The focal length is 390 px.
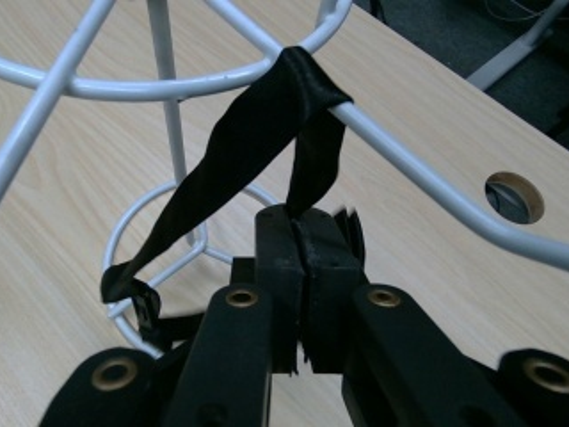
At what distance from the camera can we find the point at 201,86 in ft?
0.236

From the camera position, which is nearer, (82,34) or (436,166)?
(82,34)

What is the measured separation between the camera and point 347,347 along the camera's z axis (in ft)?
0.254

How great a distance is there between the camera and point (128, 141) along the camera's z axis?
0.301 metres

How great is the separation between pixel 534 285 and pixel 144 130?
0.320 m

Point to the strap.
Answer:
(253, 141)

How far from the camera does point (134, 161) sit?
29.4cm

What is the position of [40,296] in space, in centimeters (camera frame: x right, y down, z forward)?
(-15.9, 5.4, 23.8)

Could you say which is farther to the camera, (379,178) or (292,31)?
(292,31)

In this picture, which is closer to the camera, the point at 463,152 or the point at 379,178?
the point at 379,178

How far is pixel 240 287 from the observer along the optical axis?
0.247 feet

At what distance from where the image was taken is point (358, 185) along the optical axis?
314mm

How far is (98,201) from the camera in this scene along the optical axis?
10.79 inches

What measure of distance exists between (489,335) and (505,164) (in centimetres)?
15.3

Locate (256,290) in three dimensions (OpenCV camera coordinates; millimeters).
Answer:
(-5, 15, 74)

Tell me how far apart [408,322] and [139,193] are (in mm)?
254

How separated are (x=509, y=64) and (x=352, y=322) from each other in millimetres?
1537

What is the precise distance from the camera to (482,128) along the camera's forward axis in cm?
36.1
